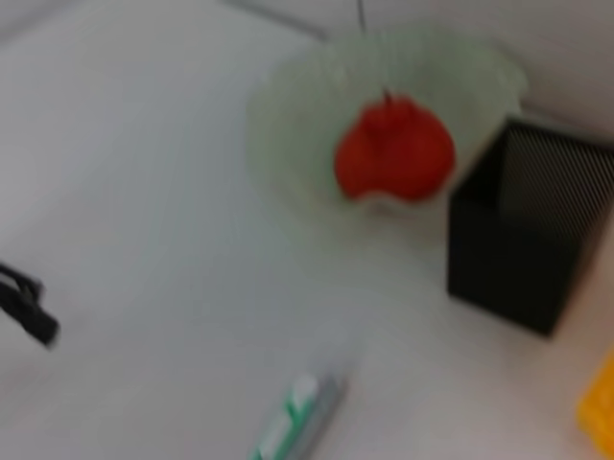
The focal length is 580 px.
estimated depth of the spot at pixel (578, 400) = 33.6 cm.
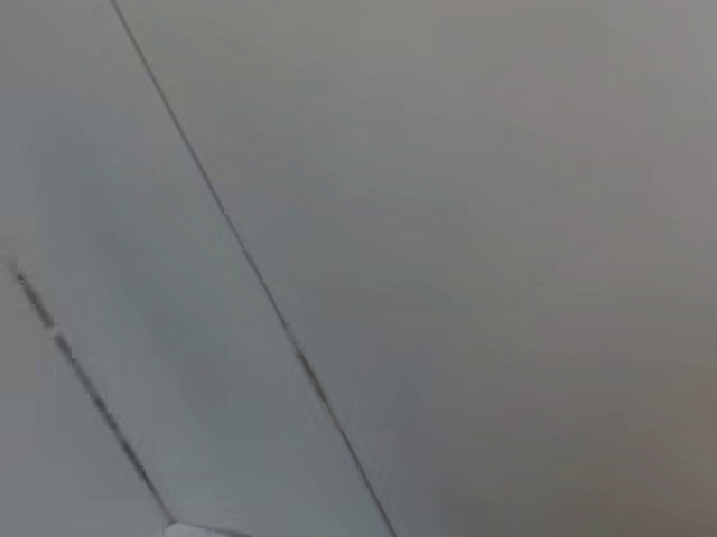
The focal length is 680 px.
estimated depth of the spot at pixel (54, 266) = 70.0 cm.
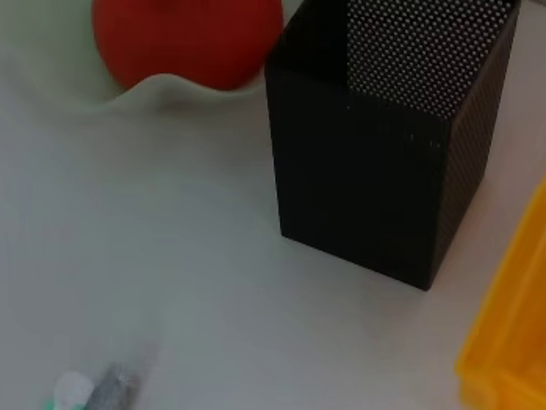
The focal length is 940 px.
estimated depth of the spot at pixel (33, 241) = 43.0 cm.
